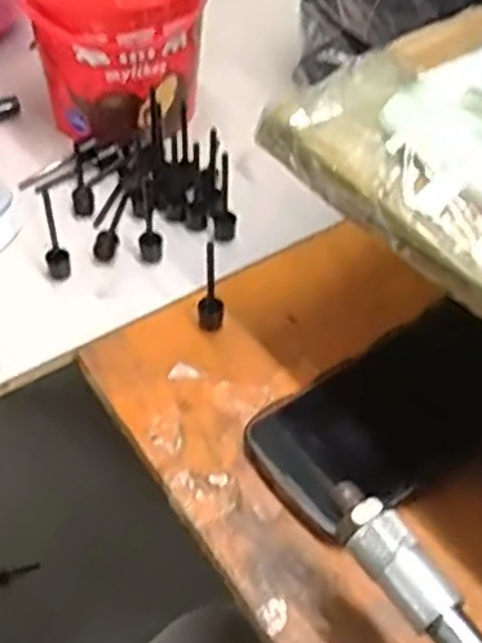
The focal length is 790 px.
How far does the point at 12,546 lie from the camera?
1.11 meters

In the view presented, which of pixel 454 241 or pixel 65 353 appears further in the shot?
pixel 65 353

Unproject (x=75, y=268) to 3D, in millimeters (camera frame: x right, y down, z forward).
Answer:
(-104, -33, 490)

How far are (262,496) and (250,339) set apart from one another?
0.332 feet

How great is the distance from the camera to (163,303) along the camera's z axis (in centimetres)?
47.8

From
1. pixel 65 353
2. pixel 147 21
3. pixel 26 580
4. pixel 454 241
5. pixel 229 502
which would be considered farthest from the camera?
pixel 26 580

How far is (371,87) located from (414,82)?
2.0 centimetres

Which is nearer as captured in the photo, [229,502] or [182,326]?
[229,502]

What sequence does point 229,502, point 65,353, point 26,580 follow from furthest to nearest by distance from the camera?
point 26,580
point 65,353
point 229,502

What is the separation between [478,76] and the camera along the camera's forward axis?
368 millimetres

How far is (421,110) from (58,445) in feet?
3.11

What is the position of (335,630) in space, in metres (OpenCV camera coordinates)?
(0.042, 0.138, 0.353)

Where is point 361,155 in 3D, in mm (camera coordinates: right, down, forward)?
(51, -71, 349)

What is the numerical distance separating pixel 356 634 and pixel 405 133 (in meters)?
0.22

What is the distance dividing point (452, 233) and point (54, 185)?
1.010ft

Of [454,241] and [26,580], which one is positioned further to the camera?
[26,580]

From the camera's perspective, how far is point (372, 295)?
1.555 feet

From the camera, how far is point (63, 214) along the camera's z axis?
523mm

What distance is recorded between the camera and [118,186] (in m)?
0.54

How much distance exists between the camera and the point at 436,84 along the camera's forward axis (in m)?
0.36

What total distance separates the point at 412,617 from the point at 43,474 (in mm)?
956

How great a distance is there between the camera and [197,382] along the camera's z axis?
43.5 cm

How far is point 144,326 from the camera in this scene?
463 mm
